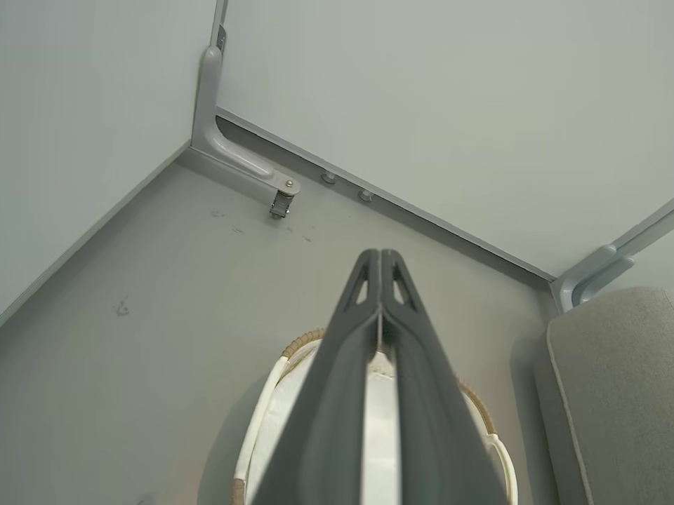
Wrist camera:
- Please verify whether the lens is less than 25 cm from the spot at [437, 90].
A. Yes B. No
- B
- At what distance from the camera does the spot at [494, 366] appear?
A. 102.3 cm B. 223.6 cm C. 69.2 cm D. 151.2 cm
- C
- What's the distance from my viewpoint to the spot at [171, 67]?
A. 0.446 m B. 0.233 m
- A
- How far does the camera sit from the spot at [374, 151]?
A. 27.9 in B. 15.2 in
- A
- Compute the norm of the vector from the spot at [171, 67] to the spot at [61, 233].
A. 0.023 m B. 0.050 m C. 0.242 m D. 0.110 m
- C
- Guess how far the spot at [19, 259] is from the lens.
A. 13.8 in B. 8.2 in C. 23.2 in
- A
